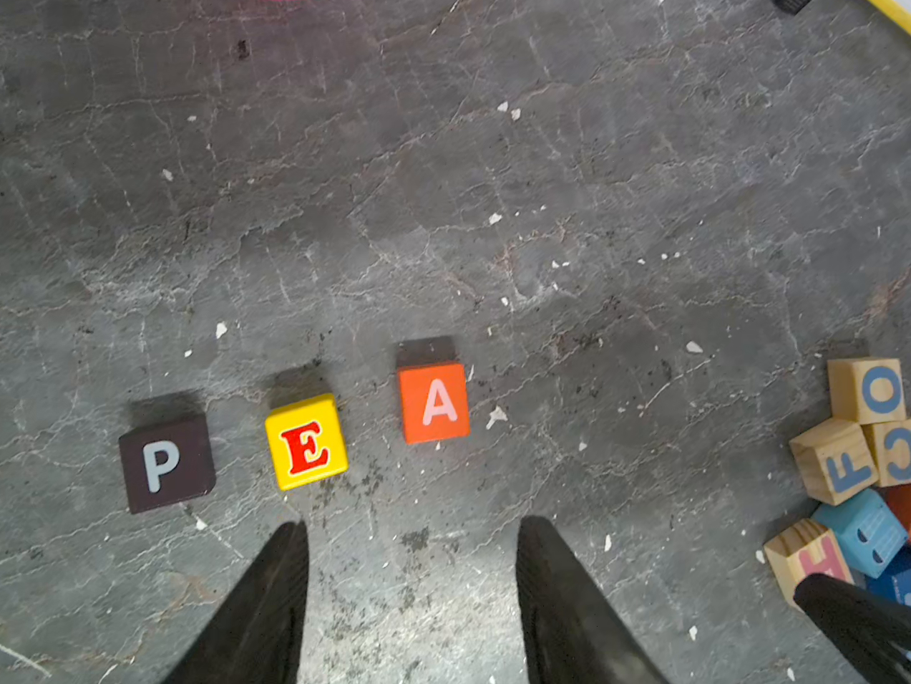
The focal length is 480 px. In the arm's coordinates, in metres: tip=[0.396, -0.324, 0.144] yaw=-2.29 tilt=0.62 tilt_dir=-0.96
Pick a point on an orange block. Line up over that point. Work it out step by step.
Orange block: at (431, 386)
Spot straight below the gripper: (367, 437)
Gap right in the picture ≈ 0.027 m
Gap up in the picture ≈ 0.022 m
Picture right, in the arm's axes = (cos(yaw), sin(yaw)) = (cos(-2.29), sin(-2.29)) = (-0.659, -0.752)
Picture up, in the arm's axes = (-sin(yaw), cos(yaw)) = (0.752, -0.659)
Move = gap right * picture right + gap up * picture up = 0.027 * (-0.659, -0.752) + 0.022 * (0.752, -0.659) = (-0.001, -0.035) m
Goal = tip + move = (0.396, -0.324) + (-0.001, -0.035) = (0.395, -0.359) m
Distance to move = sqrt((-0.001)^2 + (-0.035)^2) = 0.035 m
Lined up before moving (within 0.02 m)? 0.035 >= 0.02, so no
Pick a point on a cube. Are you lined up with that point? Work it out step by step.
Cube: at (865, 380)
Spot straight below the gripper: (367, 437)
Gap right in the picture ≈ 0.256 m
Gap up in the picture ≈ 0.022 m
Picture right, in the arm's axes = (cos(yaw), sin(yaw)) = (cos(-2.29), sin(-2.29)) = (-0.659, -0.752)
Picture up, in the arm's axes = (-sin(yaw), cos(yaw)) = (0.752, -0.659)
Move = gap right * picture right + gap up * picture up = 0.256 * (-0.659, -0.752) + 0.022 * (0.752, -0.659) = (-0.152, -0.207) m
Goal = tip + move = (0.396, -0.324) + (-0.152, -0.207) = (0.244, -0.531) m
Distance to move = sqrt((-0.152)^2 + (-0.207)^2) = 0.257 m
Lined up (within 0.02 m)? 0.257 >= 0.02, so no
